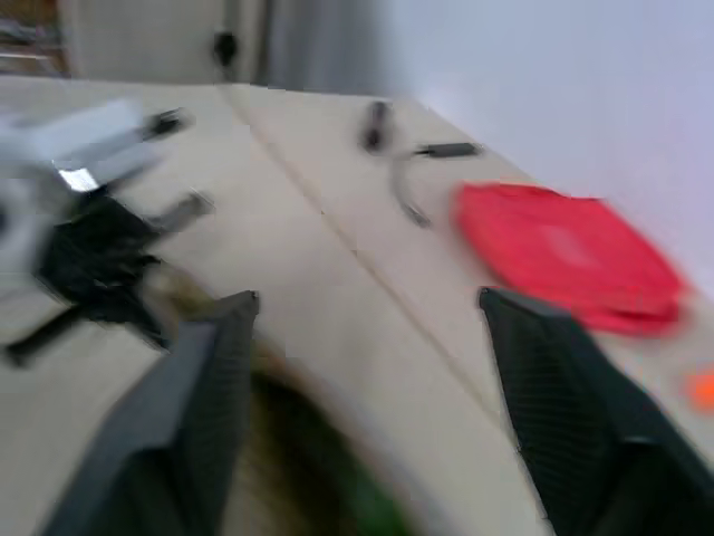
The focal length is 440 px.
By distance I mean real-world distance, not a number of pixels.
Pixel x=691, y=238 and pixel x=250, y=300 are 674 millimetres apart.
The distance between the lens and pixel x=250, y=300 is 98 millimetres.
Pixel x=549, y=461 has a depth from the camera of 72 millimetres.
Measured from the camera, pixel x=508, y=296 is 91 millimetres away.
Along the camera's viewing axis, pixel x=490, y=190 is 577 millimetres out.
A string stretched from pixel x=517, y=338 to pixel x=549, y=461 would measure 22 millimetres.
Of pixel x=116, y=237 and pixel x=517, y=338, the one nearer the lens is pixel x=517, y=338.
